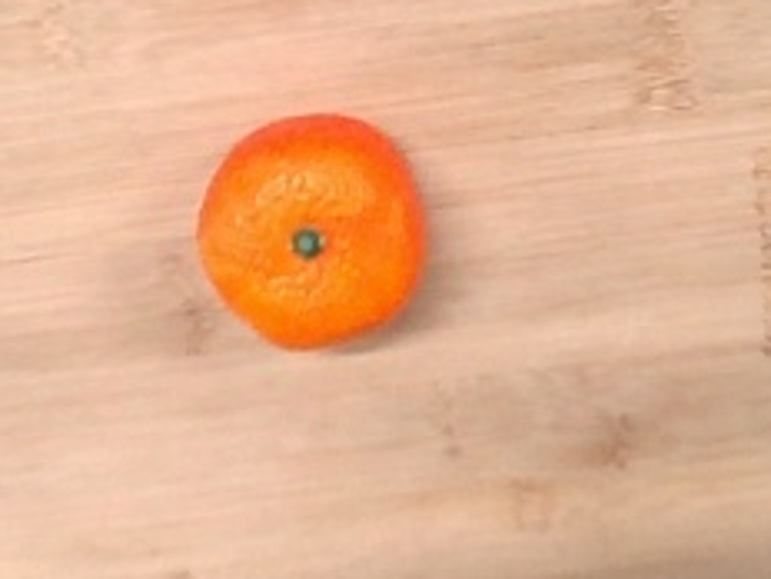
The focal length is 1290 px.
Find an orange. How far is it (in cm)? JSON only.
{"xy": [314, 231], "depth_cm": 35.5}
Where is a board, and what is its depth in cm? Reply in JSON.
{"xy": [603, 427], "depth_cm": 42.7}
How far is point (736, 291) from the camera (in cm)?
41.4
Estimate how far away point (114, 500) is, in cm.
43.8
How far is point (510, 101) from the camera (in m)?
0.399
